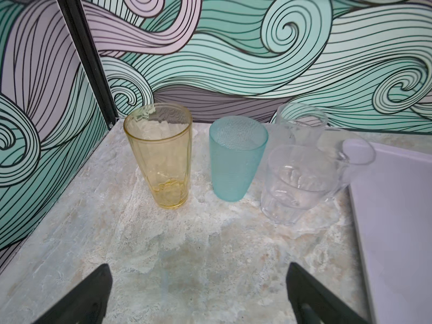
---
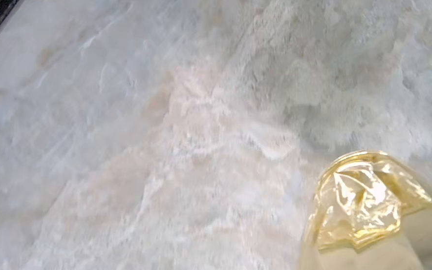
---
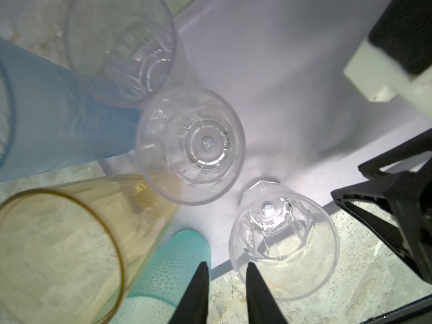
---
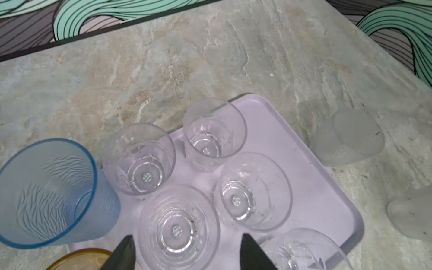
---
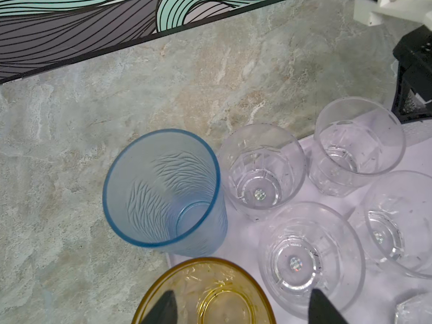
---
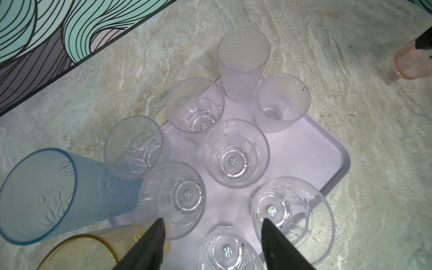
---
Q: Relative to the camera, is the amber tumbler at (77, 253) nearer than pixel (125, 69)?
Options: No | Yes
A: Yes
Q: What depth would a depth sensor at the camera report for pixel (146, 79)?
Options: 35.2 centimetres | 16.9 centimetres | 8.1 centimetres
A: 35.2 centimetres
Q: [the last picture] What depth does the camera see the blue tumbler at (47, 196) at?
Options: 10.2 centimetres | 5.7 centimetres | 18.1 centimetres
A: 18.1 centimetres
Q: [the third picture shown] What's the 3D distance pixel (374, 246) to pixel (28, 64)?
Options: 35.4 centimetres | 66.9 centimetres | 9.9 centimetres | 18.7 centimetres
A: 35.4 centimetres
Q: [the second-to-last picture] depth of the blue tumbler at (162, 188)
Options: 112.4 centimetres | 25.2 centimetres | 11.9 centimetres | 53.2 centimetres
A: 25.2 centimetres
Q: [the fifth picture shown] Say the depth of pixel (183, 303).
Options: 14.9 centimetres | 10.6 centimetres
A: 14.9 centimetres
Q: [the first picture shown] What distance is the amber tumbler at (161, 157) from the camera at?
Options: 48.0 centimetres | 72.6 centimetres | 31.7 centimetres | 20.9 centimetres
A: 20.9 centimetres
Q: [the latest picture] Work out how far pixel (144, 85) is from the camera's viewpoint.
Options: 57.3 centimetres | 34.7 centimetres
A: 34.7 centimetres
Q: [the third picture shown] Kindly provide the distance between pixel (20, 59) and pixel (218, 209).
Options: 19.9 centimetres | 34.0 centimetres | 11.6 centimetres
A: 19.9 centimetres
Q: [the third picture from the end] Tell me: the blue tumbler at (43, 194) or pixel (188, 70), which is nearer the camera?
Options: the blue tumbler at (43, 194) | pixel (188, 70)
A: the blue tumbler at (43, 194)
